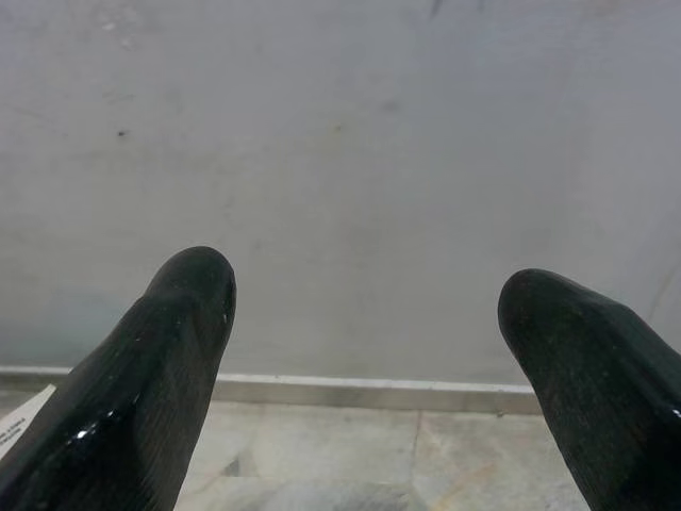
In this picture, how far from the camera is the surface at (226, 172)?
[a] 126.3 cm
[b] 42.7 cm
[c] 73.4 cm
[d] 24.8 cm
c
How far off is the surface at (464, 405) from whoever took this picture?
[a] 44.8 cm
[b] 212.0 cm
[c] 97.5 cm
c
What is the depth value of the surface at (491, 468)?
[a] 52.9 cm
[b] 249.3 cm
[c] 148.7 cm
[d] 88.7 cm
d
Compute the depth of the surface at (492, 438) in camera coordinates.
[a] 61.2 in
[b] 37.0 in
b
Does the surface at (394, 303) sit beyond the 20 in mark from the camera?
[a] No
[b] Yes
b
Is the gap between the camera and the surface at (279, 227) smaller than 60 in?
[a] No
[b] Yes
b
